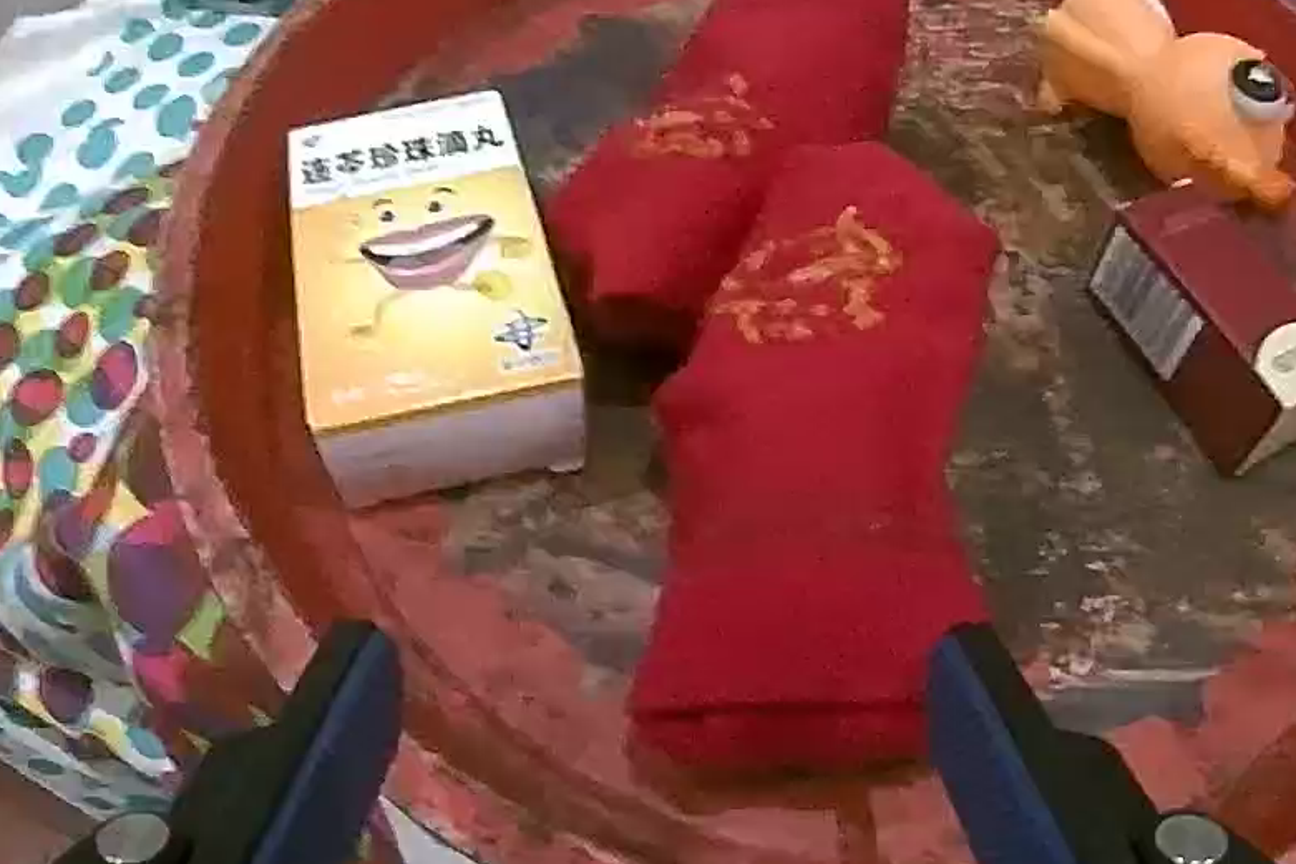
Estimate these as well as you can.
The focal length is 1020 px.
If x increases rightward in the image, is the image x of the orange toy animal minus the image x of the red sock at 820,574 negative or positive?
positive
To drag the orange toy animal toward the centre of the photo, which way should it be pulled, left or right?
left
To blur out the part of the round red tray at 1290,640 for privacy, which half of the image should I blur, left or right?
right
